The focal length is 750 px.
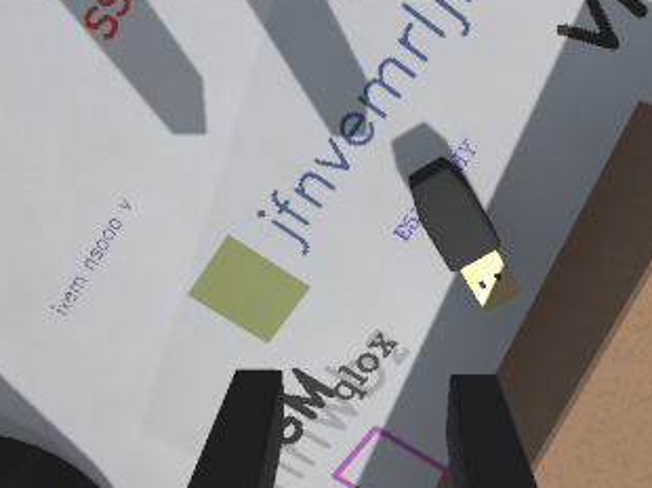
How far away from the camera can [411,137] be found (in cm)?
15.0

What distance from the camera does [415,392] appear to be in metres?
0.170

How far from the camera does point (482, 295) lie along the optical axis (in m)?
0.150

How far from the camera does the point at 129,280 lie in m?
0.164

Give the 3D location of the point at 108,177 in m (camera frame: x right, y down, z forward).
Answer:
(-0.044, -0.013, 0.156)

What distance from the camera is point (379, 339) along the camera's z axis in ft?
0.545

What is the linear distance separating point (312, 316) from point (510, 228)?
0.047 m

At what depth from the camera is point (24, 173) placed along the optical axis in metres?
0.156

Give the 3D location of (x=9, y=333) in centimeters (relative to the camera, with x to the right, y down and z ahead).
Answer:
(-7.1, 2.0, 17.0)

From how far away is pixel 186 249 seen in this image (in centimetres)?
16.1

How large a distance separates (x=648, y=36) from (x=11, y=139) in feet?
0.412

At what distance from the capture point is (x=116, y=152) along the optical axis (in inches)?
6.06

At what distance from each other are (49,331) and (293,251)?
59 mm

